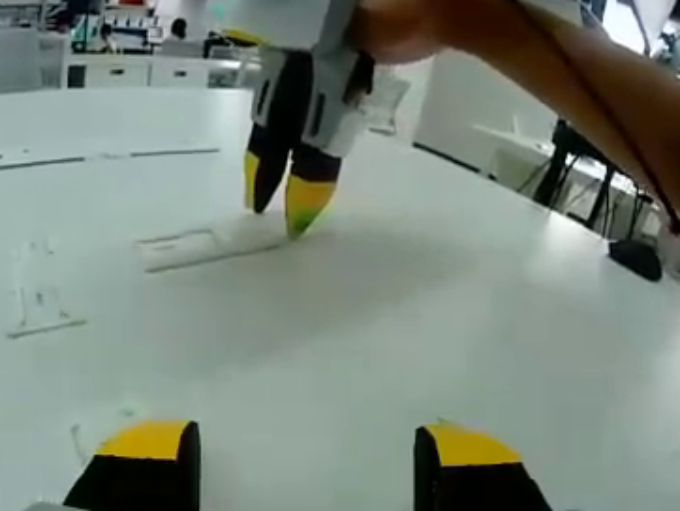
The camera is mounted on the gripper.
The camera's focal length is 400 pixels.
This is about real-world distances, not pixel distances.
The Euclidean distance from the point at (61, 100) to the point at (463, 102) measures 440.2cm.
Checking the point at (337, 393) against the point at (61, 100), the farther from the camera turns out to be the point at (61, 100).
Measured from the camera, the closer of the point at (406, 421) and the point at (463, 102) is the point at (406, 421).
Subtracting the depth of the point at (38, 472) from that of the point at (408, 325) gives 13.4cm.
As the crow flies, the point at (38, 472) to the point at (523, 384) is 22.4cm.
